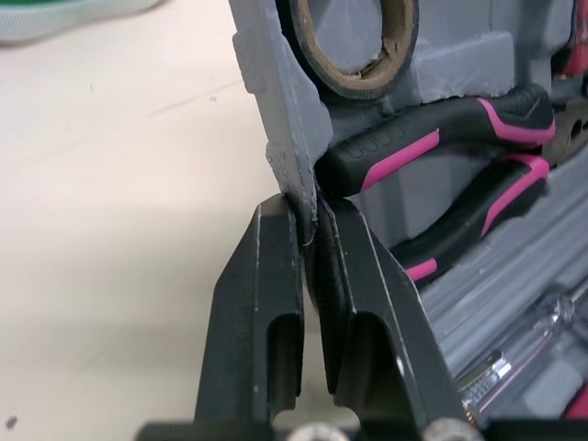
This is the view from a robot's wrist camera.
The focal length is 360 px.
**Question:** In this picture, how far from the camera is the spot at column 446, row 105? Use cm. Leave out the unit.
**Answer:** 10.7

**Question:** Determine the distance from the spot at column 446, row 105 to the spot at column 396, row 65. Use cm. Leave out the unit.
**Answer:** 2.3

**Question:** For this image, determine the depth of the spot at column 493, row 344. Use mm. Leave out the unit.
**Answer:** 119

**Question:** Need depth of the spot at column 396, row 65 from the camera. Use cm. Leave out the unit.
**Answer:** 9.6

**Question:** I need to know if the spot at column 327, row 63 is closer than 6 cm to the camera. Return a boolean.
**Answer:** False

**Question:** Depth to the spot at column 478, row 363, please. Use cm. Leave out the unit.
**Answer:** 11.5

